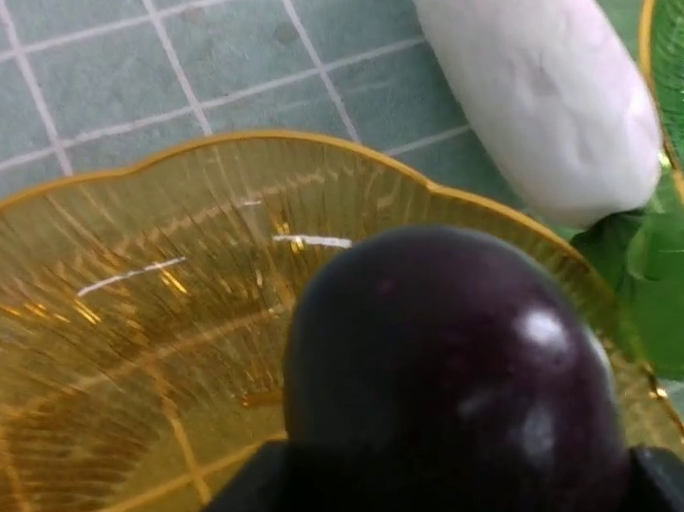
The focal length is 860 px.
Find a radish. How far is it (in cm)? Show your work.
Pixel: (546, 84)
Opposite edges: (467, 117), (615, 31)
Size in pixels = √((615 − 467)² + (117 − 31)²) = 171 px
True size ≈ 5.6 cm
Distance from the camera = focal length × true size / size in pixels = 860 × 5.6 / 171 = 28.2 cm
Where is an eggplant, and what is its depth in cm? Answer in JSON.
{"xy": [458, 440], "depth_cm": 9.2}
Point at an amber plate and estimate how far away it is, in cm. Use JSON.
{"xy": [56, 399], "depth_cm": 26.0}
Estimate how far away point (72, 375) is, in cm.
26.2
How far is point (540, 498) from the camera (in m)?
0.094
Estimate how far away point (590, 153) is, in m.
0.267
